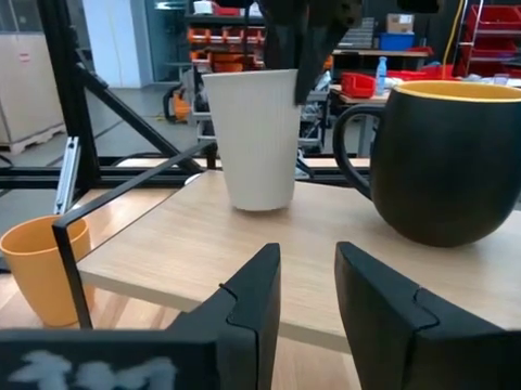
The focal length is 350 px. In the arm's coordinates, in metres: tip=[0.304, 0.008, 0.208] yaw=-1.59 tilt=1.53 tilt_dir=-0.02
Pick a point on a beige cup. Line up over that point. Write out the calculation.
Beige cup: pixel (254, 137)
Where the gripper would land: below the image
Error right in the image ≈ -0.025 m
Error up in the image ≈ 0.165 m
Image right, in the arm's axes = (cos(yaw), sin(yaw)) = (cos(-1.59), sin(-1.59)) = (-0.019, -1.000)
Image up, in the arm's axes = (-sin(yaw), cos(yaw)) = (1.000, -0.019)
Move = error right * image right + error up * image up = -0.025 * (-0.019, -1.000) + 0.165 * (1.000, -0.019) = (0.165, 0.022) m
New position = tip + move = (0.304, 0.008) + (0.165, 0.022) = (0.469, 0.030) m
Distance to move = sqrt(0.165^2 + 0.022^2) = 0.166 m
Lined up to begin with (within 0.02 m)? 0.166 >= 0.02, so no
